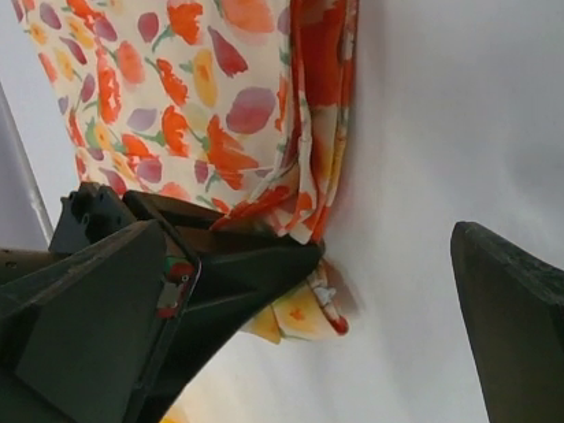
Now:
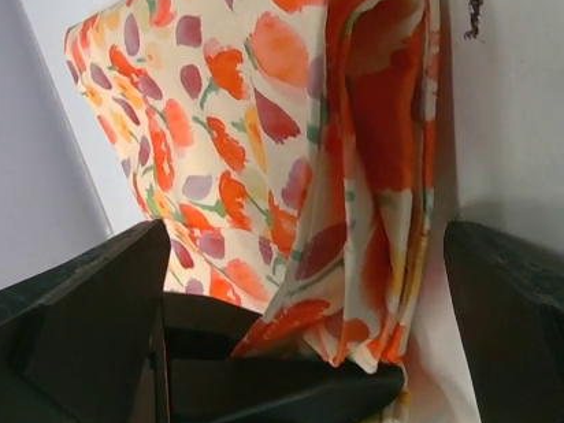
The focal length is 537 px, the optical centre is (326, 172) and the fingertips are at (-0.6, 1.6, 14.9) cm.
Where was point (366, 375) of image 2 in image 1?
[301, 246]
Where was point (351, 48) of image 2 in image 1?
[301, 6]
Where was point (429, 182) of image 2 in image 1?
[346, 102]
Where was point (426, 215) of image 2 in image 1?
[343, 125]
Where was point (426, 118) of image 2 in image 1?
[345, 58]
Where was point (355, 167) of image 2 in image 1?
[303, 87]
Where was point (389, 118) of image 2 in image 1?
[321, 57]
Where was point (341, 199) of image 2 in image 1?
[297, 109]
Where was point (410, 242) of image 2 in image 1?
[335, 143]
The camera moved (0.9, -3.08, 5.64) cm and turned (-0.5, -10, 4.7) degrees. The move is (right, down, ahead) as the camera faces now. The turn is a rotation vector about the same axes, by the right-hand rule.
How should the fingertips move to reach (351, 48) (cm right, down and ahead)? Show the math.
In image 1: (301, 6)
Lens distortion: small
Corrected for the turn = (301, 6) rotated by (0.5, 10, -4.7) degrees = (381, -1)
Parallax in y = -1 - 48 = -49 px
Pixels from centre = -1 - 172 = -173 px
Depth = (focal length * move down - pixels from centre * move ahead) / parallax = (537 * (-3.08) - (-173) * 5.64) / (-49) = (-1653.96 - (-975.72)) / (-49) = -678.24 / (-49) = 13.8 cm
Right of the camera = (x - centre x) * depth / focal length = (351 - 326) * 13.8 / 537 = 0.6 cm
Down from the camera = (y - centre y) * depth / focal length = (48 - 172) * 13.8 / 537 = -3.2 cm
Offset = (right, down, depth) - fingertips = (0.6, -3.2, 13.8) - (-0.6, 1.6, 14.9) = (1.2, -4.8, -1.1) cm
Would closing now pinch that exact spot? no
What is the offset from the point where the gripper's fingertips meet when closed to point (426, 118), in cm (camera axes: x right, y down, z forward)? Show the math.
In image 1: (345, 58)
Lens distortion: small
Corrected for the turn = (345, 58) rotated by (0.5, 10, -4.7) degrees = (430, 46)
Parallax in y = 46 - 118 = -72 px
Pixels from centre = 46 - 172 = -126 px
Depth = (focal length * move down - pixels from centre * move ahead) / parallax = (537 * (-3.08) - (-126) * 5.64) / (-72) = (-1653.96 - (-710.64)) / (-72) = -943.32 / (-72) = 13.1 cm
Right of the camera = (x - centre x) * depth / focal length = (426 - 326) * 13.1 / 537 = 2.4 cm
Down from the camera = (y - centre y) * depth / focal length = (118 - 172) * 13.1 / 537 = -1.3 cm
Offset = (right, down, depth) - fingertips = (2.4, -1.3, 13.1) - (-0.6, 1.6, 14.9) = (3.0, -2.9, -1.8) cm
Would closing now pinch that exact spot? no
